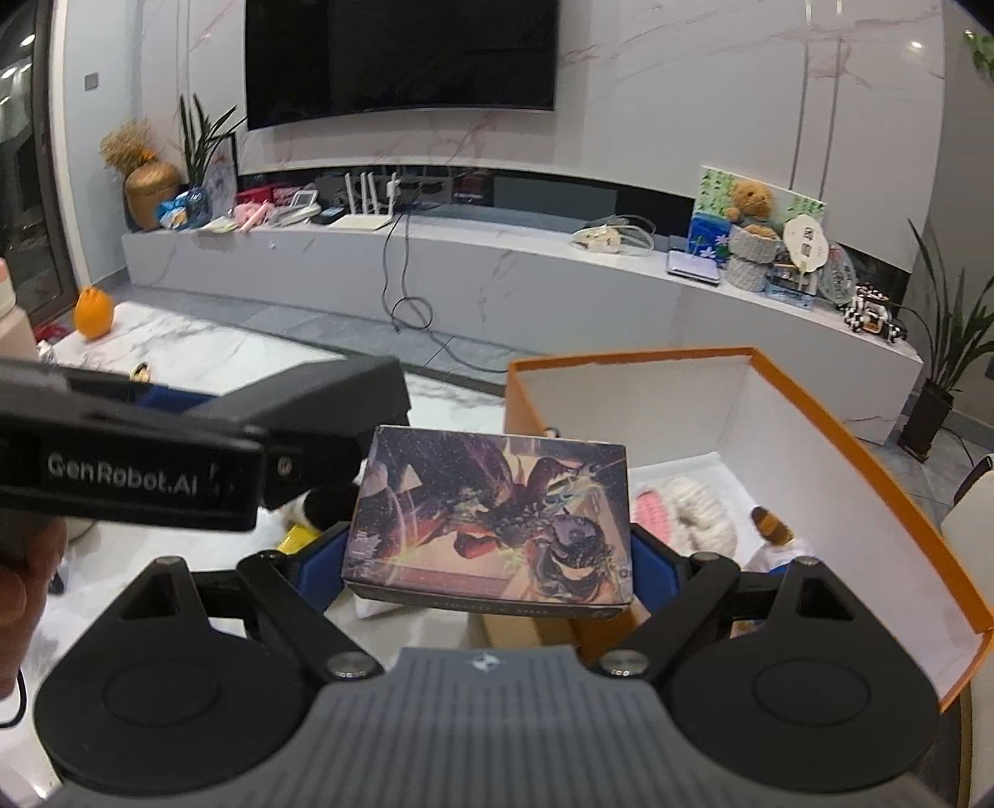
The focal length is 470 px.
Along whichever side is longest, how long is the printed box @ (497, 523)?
7.7 cm

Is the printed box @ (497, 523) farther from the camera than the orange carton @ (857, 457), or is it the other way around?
the orange carton

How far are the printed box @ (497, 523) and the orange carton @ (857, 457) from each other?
26.8 cm

